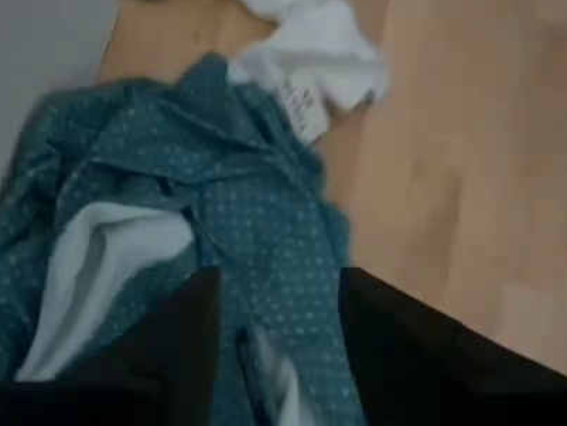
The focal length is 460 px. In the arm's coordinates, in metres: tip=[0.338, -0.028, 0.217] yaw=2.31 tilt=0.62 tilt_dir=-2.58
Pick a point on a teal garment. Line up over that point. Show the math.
Teal garment: at (187, 147)
Spot straight below the gripper: (231, 310)
Gap right in the image ≈ -0.025 m
Gap up in the image ≈ 0.088 m
Image right, in the arm's axes = (cos(yaw), sin(yaw)) = (cos(2.31), sin(2.31)) = (-0.674, 0.739)
Image up, in the arm's axes = (-sin(yaw), cos(yaw)) = (-0.739, -0.674)
Move = gap right * image right + gap up * image up = -0.025 * (-0.674, 0.739) + 0.088 * (-0.739, -0.674) = (-0.048, -0.078) m
New position = tip + move = (0.338, -0.028) + (-0.048, -0.078) = (0.290, -0.106) m
Distance to move = sqrt((-0.048)^2 + (-0.078)^2) = 0.092 m
Already lined up (within 0.02 m)? 0.092 >= 0.02, so no
